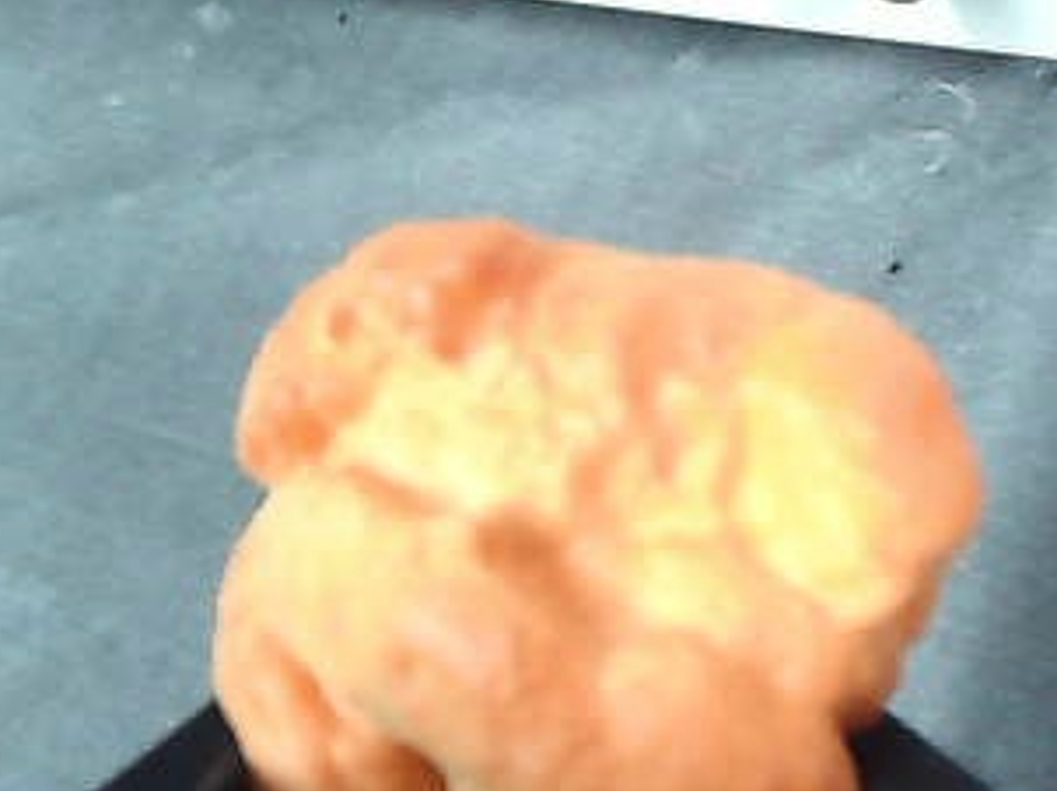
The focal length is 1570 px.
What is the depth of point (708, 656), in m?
0.094
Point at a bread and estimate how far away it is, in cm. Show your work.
Pixel: (593, 554)
Edges: (217, 691), (847, 760)
Span in pixels = √((847 − 217)² + (760 − 691)²) = 634 px
Physical span ≈ 4.1 cm
Depth = focal length × physical span ÷ span in pixels = 1570 × 4.1 ÷ 634 = 10.2 cm
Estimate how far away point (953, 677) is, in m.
0.260
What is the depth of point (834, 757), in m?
0.100
